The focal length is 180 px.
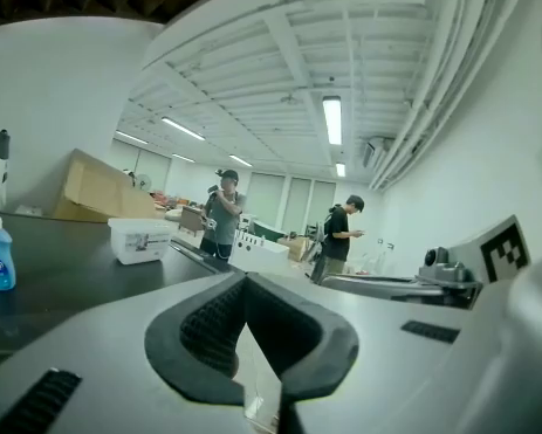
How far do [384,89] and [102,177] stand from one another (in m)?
2.69

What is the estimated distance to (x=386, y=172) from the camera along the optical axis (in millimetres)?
3290

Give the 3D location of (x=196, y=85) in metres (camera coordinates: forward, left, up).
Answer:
(2.072, 1.098, 1.993)

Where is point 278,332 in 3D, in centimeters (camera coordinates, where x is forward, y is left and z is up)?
(8.2, -0.5, -5.7)

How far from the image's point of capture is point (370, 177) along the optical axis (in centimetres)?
442.6

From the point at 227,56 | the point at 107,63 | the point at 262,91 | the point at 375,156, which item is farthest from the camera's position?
the point at 375,156

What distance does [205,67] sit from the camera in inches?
64.63

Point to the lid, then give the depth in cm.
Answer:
[141, 226], 33.2 cm

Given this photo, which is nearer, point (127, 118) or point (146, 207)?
point (146, 207)

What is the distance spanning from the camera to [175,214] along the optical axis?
195.32 inches

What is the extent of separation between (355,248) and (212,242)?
3.68m

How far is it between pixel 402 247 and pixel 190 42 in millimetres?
4025

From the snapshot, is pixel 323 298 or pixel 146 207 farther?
pixel 146 207

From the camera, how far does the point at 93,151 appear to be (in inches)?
39.11

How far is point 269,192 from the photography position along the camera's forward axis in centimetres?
498.4

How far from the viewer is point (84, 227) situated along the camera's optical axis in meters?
0.38

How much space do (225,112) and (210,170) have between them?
2.12 metres

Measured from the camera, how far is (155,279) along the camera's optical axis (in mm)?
325
